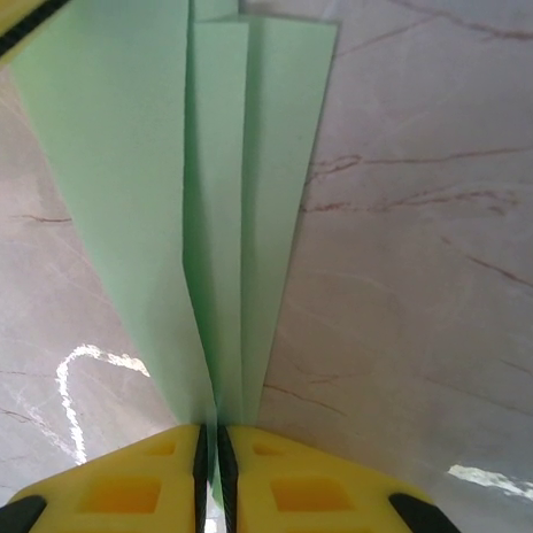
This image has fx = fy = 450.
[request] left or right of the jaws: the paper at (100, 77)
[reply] left
